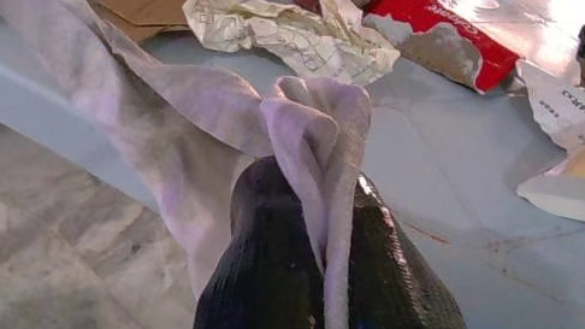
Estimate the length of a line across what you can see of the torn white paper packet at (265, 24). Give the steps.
True size ≈ 12.8 cm
Opposite edges: (184, 13), (389, 42)
Apparent size = √((389 − 184)² + (42 − 13)²) = 207 px
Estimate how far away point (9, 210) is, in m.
1.102
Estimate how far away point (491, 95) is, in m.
0.324
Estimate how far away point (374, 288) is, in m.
0.059
